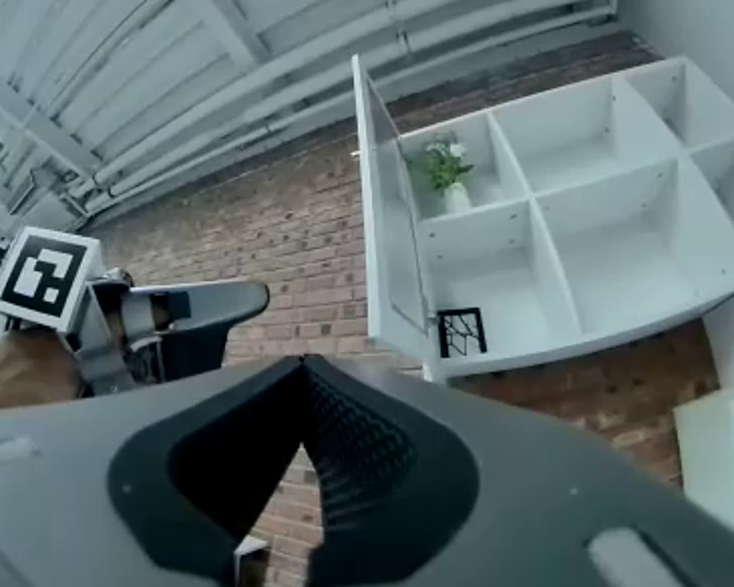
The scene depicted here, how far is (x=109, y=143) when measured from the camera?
1.661 m

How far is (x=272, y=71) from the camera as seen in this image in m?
1.073

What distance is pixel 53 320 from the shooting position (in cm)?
12.9

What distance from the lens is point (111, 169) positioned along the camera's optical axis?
1.480 metres

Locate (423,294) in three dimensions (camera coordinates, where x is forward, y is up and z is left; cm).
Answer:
(64.6, -0.4, -11.6)

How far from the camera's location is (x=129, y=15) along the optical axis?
85.6cm

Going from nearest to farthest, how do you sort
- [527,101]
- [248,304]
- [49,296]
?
1. [49,296]
2. [248,304]
3. [527,101]

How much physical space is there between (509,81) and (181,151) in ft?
5.893

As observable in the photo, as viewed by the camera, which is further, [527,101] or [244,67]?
[244,67]

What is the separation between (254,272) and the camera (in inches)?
49.30

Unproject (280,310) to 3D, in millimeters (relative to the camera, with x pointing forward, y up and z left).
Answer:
(1143, -73, 324)

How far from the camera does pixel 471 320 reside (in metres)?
0.828

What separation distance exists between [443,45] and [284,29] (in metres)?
0.851

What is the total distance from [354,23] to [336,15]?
40.5 centimetres

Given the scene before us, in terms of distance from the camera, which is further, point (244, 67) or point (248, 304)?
point (244, 67)

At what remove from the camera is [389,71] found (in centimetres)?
117.8

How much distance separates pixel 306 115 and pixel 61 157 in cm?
211.7

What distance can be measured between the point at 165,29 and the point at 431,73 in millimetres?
1483

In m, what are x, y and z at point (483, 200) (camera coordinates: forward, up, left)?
(0.917, 0.277, -0.374)

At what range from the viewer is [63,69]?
39.03 inches

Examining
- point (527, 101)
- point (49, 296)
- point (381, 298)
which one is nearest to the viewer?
point (49, 296)

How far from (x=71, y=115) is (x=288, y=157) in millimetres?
1852
